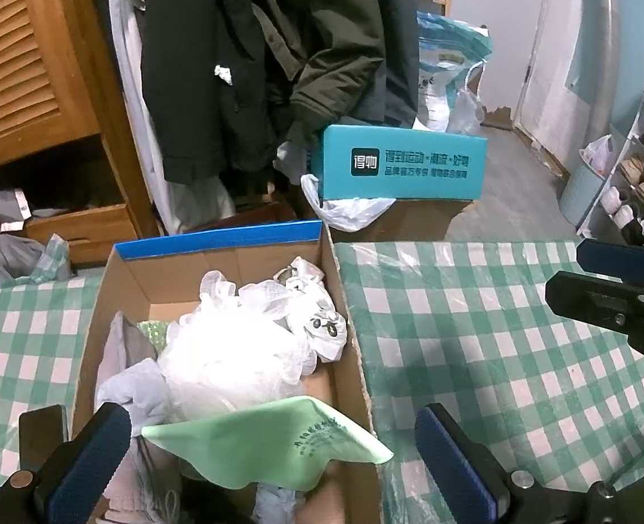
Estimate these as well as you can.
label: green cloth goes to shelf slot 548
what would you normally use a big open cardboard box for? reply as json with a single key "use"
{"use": "storing or carrying things"}
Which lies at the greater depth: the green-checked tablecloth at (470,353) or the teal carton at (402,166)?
The teal carton.
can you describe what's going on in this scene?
an open cardboard box holding plastic bags and bits of cloth sits in the middle, with black gripper jaws poking in from both sides. green and white checked covering is spread on either side of it. behind are hanging dark clothes, a wooden cabinet and a teal box.
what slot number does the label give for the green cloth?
slot 548
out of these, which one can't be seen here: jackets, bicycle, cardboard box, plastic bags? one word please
bicycle
